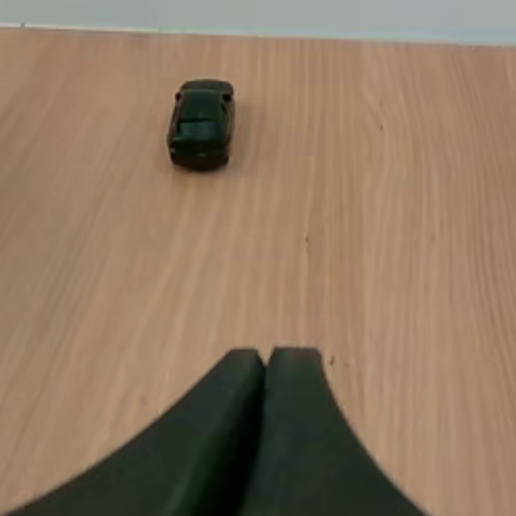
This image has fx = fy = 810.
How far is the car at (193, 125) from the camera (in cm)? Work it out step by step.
Physical span ≈ 2.8 cm
Edges: (169, 125), (231, 125)
Apparent span = 231 - 169 = 62 px
Distance from the camera = focal length × physical span / apparent span = 810 × 2.8 / 62 = 36.6 cm
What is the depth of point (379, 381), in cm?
27.7
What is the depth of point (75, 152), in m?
0.379
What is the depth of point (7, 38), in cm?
46.9
